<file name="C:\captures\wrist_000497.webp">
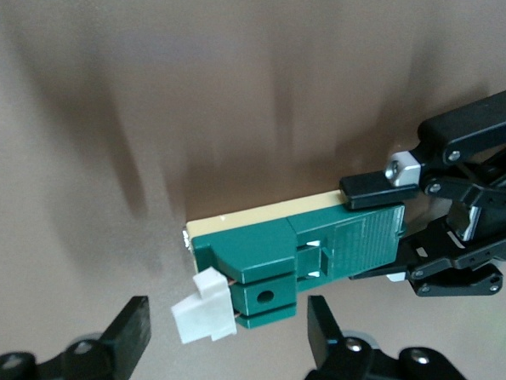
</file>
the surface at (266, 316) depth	16.8 cm
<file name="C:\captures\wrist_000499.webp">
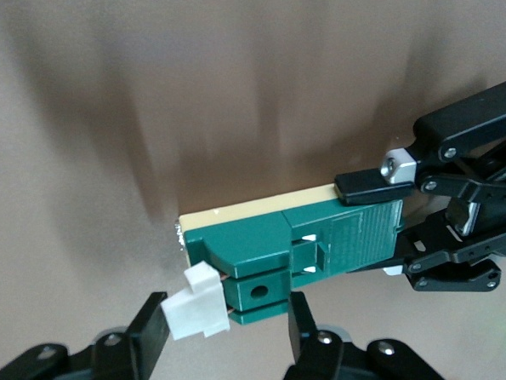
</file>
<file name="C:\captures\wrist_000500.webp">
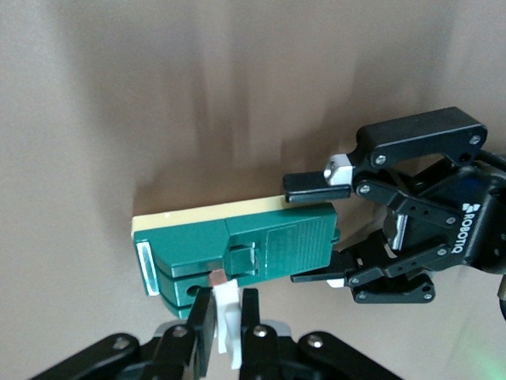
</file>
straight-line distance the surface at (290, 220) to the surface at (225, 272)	4.9 cm
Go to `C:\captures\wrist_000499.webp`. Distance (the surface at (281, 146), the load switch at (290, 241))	5.2 cm
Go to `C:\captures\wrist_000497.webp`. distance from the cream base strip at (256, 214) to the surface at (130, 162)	7.2 cm
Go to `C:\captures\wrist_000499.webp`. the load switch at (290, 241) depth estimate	16.0 cm
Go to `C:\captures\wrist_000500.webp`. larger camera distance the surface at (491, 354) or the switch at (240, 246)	the surface at (491, 354)
